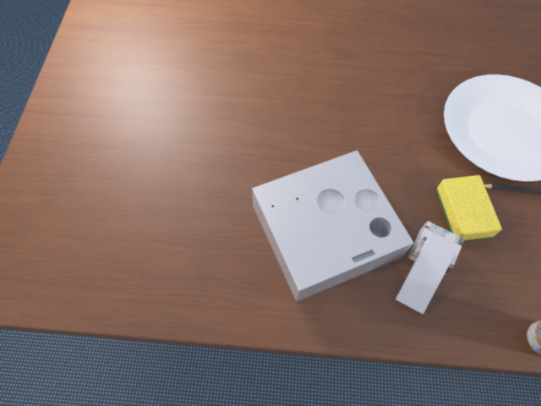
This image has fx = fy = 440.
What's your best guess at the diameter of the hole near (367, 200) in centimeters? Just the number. 4.3
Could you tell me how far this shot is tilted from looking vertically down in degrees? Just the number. 27
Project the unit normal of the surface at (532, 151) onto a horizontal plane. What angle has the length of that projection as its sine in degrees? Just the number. 1
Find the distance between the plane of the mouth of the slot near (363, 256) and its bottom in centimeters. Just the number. 1.4
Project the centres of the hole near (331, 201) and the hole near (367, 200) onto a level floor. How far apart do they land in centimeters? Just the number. 5.9
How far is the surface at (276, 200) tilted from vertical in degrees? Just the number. 89
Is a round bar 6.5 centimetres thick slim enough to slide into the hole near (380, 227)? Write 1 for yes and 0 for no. 0
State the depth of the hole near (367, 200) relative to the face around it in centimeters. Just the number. 0.6
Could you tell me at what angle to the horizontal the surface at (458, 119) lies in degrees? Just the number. 22
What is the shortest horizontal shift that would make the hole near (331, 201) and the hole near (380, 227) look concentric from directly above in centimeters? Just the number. 8.7
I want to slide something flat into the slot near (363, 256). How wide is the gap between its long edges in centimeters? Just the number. 0.9
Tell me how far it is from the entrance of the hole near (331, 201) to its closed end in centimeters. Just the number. 0.8
